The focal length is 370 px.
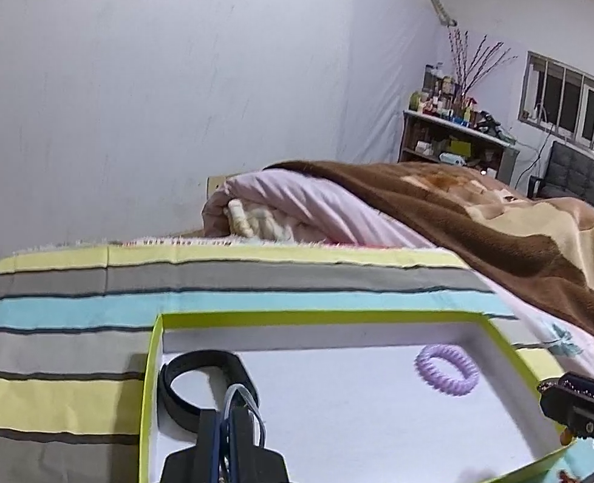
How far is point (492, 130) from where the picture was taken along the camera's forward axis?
6.673ft

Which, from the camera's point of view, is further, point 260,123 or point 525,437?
point 260,123

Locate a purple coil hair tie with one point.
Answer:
(447,371)

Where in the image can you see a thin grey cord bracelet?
[234, 389]

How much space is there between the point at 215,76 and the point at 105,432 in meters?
1.358

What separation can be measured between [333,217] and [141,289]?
0.390 metres

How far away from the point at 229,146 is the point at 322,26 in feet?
2.549

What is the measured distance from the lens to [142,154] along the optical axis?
3.937ft

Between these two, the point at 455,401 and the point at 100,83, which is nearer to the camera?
the point at 455,401

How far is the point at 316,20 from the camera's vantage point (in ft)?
5.037

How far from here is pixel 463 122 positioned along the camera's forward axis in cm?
231.8

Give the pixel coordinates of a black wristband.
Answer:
(182, 385)

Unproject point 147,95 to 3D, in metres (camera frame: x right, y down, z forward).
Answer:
(-0.471, -0.519, 1.136)

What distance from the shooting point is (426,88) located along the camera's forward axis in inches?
95.40

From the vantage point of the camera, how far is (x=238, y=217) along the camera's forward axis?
0.698 metres

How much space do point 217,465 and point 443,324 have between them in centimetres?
26.7

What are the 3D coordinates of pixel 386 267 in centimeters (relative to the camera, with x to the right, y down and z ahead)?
(10.4, 2.7, 42.4)

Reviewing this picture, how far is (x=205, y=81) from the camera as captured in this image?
4.185 feet

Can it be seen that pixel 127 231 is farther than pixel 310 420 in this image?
Yes

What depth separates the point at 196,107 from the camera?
1.288 m
